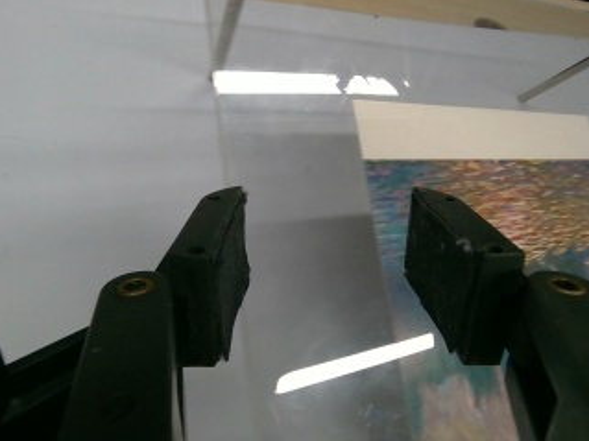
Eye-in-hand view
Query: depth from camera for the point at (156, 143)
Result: 6.8 in
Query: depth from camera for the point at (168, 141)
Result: 6.9 in
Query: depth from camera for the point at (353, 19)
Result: 10.0 in
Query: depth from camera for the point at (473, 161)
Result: 6.0 in
